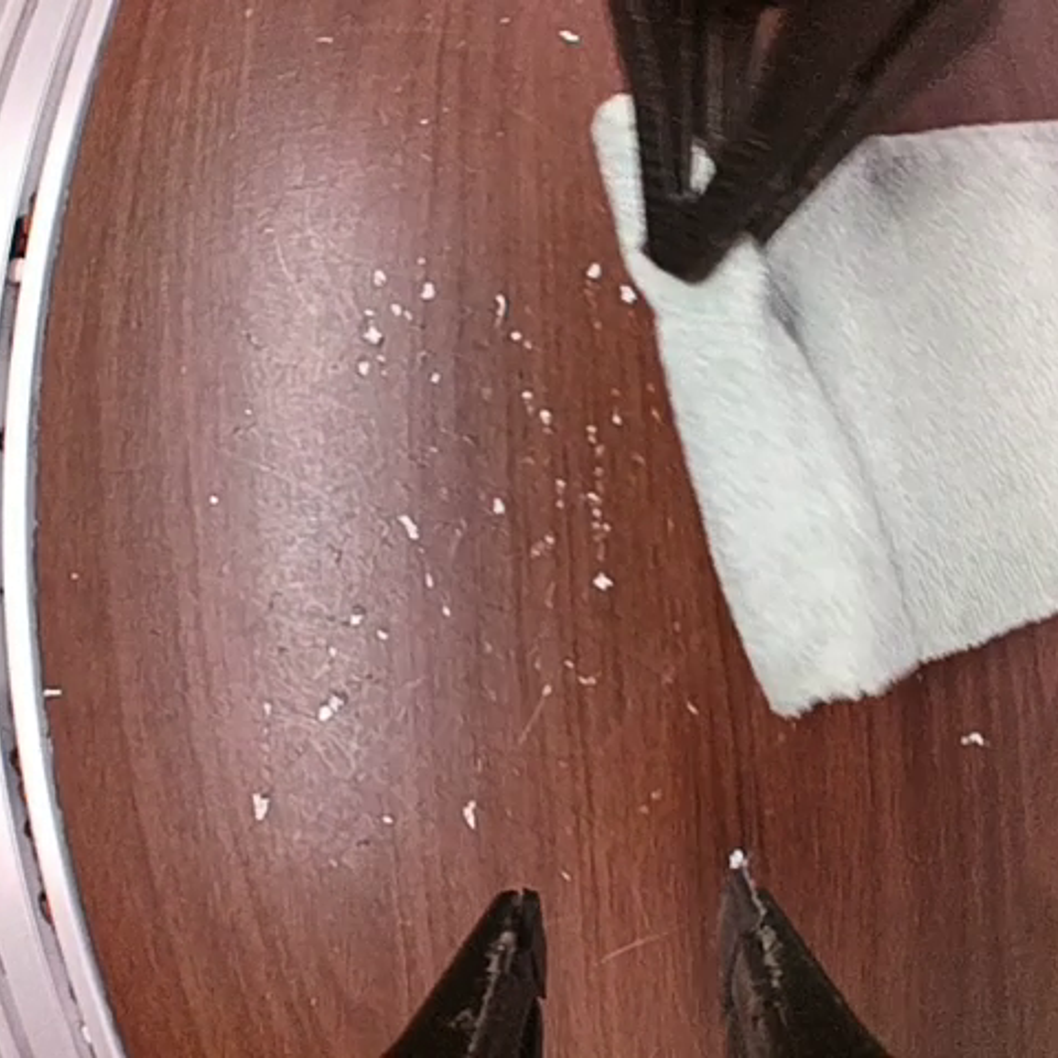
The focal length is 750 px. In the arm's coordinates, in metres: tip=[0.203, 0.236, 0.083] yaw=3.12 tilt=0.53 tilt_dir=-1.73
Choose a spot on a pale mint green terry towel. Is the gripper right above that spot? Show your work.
Pale mint green terry towel: pixel (1003, 380)
Where the gripper would land: (606, 795)
Gap right in the picture ≈ 0.105 m
Gap up in the picture ≈ 0.100 m
Picture right, in the arm's axes = (cos(yaw), sin(yaw)) = (cos(3.12), sin(3.12)) = (-1.000, 0.022)
Picture up, in the arm's axes = (-sin(yaw), cos(yaw)) = (-0.022, -1.000)
Move = gap right × picture right + gap up × picture up = 0.105 × (-1.000, 0.022) + 0.100 × (-0.022, -1.000) = (-0.107, -0.098) m
Goal = tip + move = (0.203, 0.236) + (-0.107, -0.098) = (0.096, 0.138) m
Distance to move = √((-0.107)² + (-0.098)²) = 0.145 m
Lined up (within 0.02 m)? 0.145 ≥ 0.02, so no
